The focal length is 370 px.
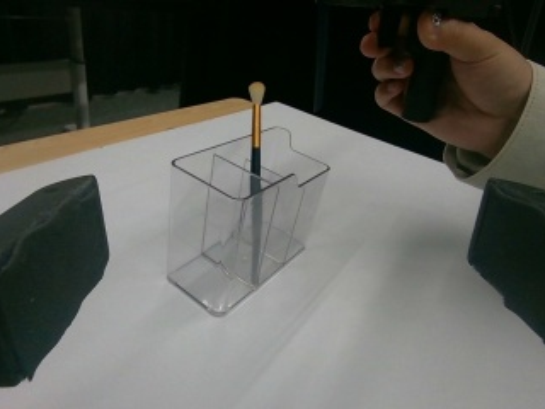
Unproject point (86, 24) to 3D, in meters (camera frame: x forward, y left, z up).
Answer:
(2.166, 1.115, 1.074)

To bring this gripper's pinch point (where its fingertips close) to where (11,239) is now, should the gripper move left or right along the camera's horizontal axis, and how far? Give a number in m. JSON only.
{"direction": "left", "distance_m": 0.048}

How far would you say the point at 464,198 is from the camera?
0.527 meters

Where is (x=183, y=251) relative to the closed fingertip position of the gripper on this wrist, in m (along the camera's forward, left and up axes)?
(0.152, 0.071, -0.032)

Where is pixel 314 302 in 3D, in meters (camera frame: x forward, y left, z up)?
(0.299, -0.033, -0.079)

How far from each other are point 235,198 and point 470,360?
0.216m

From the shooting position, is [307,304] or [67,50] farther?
[67,50]

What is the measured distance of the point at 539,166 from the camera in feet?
0.929

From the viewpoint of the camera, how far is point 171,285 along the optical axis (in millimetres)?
285

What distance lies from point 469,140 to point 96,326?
1.036 feet

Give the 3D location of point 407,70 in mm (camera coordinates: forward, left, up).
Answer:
(286, -104, 103)

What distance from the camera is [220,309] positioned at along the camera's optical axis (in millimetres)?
266

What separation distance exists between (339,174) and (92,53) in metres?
2.330

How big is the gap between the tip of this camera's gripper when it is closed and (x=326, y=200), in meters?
0.343

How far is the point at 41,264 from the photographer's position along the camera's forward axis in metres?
0.062

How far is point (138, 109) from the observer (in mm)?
2447

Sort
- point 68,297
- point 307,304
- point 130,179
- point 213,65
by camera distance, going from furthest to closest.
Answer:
point 213,65 → point 130,179 → point 307,304 → point 68,297

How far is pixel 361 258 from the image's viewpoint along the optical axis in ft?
1.186

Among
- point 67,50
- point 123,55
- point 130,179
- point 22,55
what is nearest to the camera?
point 130,179

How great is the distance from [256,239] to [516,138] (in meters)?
0.207

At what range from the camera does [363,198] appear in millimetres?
470

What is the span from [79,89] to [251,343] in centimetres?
183.5

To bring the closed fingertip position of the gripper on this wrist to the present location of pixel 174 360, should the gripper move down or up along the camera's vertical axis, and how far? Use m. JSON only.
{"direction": "down", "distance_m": 0.097}

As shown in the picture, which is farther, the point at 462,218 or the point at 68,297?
the point at 462,218

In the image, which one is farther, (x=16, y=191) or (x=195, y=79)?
(x=195, y=79)

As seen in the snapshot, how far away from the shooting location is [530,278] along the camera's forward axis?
0.237 feet

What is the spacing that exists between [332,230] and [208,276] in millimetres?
175
